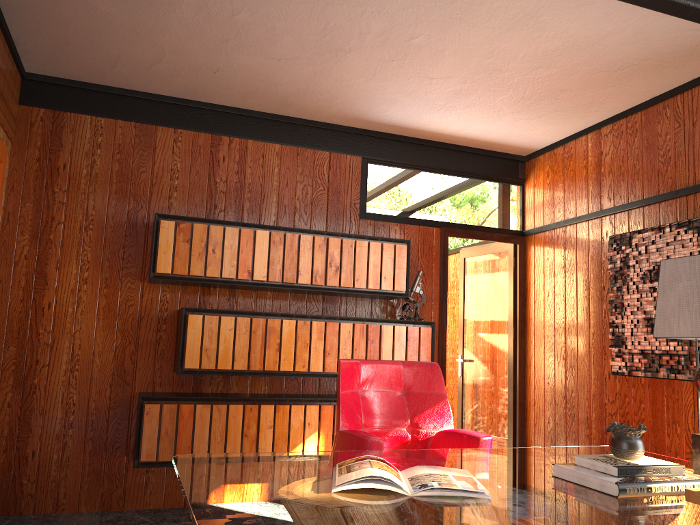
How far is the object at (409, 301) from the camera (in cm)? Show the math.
Endpoints: (419, 270), (411, 319)
Actual span ≈ 34.4 cm
Span in pixels = √((419 − 411)² + (319 − 270)²) = 50 px
Focal length ≈ 610 px
Depth = focal length × actual span / span in pixels = 610 × 34.4 / 50 = 419.7 cm
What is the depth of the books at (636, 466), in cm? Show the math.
Endpoints: (574, 463), (684, 468)
Actual span ≈ 34.3 cm
Span in pixels = √((684 − 574)² + (468 − 463)²) = 110 px
Depth = focal length × actual span / span in pixels = 610 × 34.3 / 110 = 190.2 cm
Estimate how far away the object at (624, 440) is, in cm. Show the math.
Endpoints: (606, 430), (646, 430)
Actual span ≈ 12.6 cm
Span in pixels = 646 − 606 = 40 px
Depth = focal length × actual span / span in pixels = 610 × 12.6 / 40 = 192.2 cm
